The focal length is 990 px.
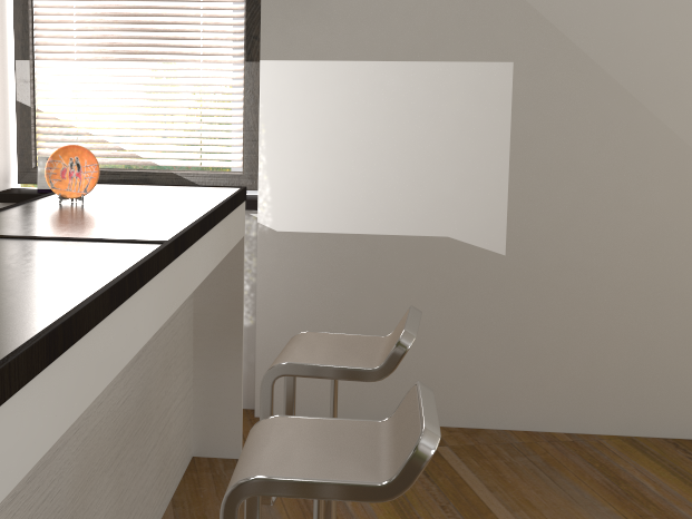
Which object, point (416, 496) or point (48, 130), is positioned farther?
point (48, 130)

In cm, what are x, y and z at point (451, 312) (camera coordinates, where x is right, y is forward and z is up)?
(47, 450, -24)

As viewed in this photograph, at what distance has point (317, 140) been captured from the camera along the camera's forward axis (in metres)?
4.39

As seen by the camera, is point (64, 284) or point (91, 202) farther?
point (91, 202)

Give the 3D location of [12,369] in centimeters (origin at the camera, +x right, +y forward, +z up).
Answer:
(-47, 137, -16)

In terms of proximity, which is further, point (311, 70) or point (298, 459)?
point (311, 70)

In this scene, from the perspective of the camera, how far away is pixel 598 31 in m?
4.28

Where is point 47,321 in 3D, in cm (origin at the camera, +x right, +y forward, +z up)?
(-50, 161, -10)

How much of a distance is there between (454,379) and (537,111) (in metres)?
1.25

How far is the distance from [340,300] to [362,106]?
88cm

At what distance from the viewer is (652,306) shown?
447 centimetres

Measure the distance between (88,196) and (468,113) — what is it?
1.75 m

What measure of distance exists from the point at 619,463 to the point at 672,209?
1.12m

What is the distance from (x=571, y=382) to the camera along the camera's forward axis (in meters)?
4.54

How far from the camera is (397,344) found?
2793 millimetres

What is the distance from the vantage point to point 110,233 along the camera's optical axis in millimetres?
2608

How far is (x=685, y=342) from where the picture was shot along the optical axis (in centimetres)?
449

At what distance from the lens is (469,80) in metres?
4.33

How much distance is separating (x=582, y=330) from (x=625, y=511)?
3.20 ft

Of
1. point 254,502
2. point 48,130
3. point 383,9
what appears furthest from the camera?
point 48,130

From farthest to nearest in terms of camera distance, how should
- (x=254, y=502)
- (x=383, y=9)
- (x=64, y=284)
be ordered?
(x=383, y=9) > (x=254, y=502) > (x=64, y=284)

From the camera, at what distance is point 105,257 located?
223cm

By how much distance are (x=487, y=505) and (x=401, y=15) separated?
81.4 inches
